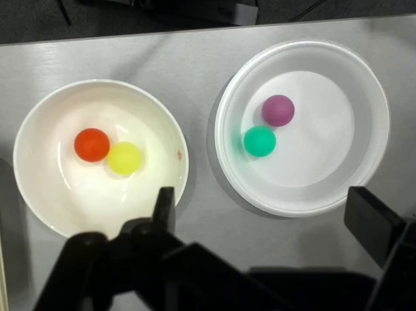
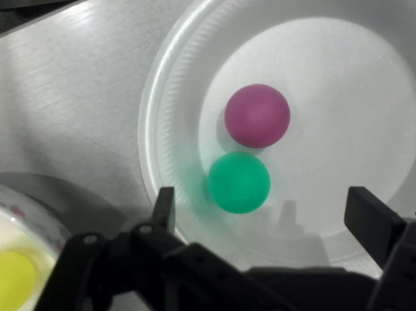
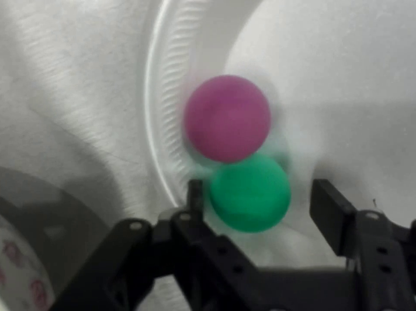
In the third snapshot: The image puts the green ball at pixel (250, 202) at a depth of 15 centimetres.
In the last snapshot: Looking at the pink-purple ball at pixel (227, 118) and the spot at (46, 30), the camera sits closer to the pink-purple ball at pixel (227, 118).
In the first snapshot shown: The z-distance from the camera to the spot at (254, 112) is 42 centimetres.
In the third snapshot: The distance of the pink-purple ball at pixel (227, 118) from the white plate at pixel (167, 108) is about 4 centimetres.
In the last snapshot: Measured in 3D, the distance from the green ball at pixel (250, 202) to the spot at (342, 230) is 4 centimetres.
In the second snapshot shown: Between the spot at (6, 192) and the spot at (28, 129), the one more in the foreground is the spot at (6, 192).
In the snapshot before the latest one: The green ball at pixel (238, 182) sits 20 centimetres from the camera.
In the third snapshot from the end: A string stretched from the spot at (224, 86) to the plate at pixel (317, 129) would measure 14 centimetres.
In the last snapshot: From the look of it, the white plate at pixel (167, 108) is 16 centimetres from the camera.
